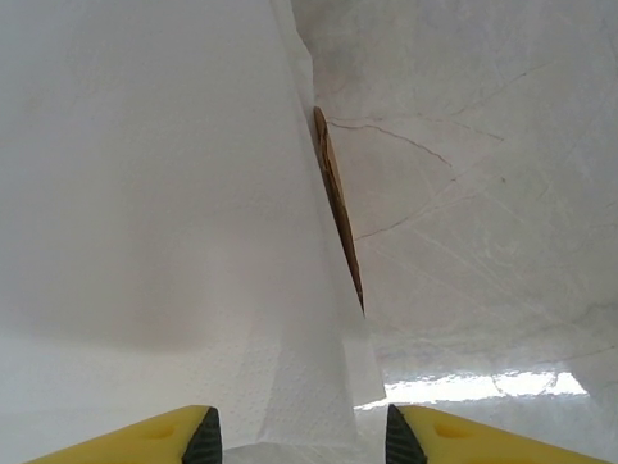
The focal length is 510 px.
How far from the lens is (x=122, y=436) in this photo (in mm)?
75

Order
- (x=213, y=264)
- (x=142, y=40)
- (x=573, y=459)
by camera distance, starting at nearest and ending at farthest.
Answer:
(x=573, y=459), (x=142, y=40), (x=213, y=264)

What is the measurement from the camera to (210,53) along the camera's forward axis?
140 millimetres

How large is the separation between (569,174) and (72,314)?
6.56 inches

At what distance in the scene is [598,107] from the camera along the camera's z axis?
153mm

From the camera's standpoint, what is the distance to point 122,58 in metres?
0.14

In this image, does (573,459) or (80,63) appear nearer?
(573,459)

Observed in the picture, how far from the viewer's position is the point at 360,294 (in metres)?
0.17

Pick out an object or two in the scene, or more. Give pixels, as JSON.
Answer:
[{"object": "white napkin", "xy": [307, 368]}]

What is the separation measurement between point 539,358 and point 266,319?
97mm

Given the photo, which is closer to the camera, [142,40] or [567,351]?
[142,40]

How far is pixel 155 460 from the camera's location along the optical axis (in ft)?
0.22

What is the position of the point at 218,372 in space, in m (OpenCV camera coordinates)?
(-0.031, 0.048, 0.172)

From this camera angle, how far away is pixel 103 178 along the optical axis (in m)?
0.15

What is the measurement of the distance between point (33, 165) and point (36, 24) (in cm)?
4.1

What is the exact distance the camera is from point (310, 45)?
14.7 centimetres

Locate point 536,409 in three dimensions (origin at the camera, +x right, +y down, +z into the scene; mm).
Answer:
(83, 65, 183)

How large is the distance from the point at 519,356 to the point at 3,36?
7.63 inches
